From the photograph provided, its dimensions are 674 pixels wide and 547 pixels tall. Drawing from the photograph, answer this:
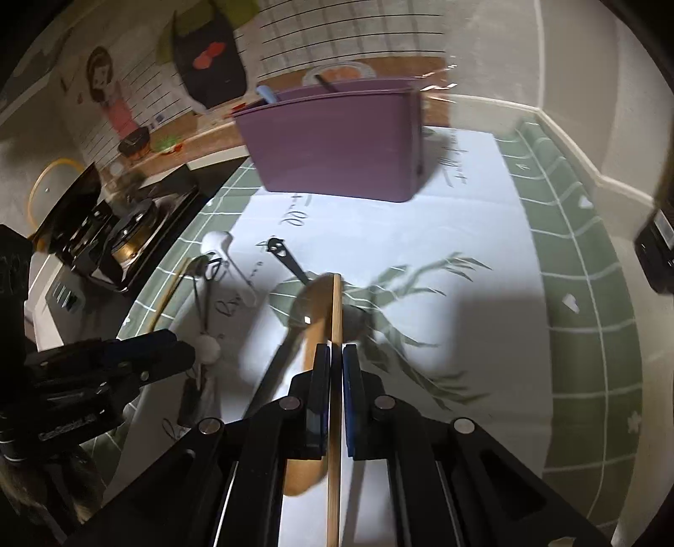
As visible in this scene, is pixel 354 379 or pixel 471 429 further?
pixel 354 379

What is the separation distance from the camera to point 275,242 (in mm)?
236

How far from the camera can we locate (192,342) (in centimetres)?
18.9

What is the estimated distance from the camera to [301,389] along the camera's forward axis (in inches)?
3.48

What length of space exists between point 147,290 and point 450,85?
1.568 ft

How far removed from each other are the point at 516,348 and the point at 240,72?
0.535 m

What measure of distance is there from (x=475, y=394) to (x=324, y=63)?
0.446 meters

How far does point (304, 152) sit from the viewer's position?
0.223 m

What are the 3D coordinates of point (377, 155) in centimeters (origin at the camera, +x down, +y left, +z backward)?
(-11.0, -3.5, -19.7)

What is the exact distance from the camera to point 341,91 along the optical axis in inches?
8.70

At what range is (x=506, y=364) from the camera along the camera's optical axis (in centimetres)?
12.7

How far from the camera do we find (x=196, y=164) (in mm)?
460

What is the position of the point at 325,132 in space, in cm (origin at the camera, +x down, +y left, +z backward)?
(-13.2, 0.9, -19.6)

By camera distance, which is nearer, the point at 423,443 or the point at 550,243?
the point at 423,443

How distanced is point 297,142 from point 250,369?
20.1 cm

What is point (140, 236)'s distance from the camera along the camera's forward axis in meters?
0.297

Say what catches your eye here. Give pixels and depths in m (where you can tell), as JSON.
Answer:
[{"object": "white sheet", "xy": [421, 236], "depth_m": 0.201}, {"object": "wooden chopstick", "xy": [336, 337]}]

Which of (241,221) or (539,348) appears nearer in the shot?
(539,348)
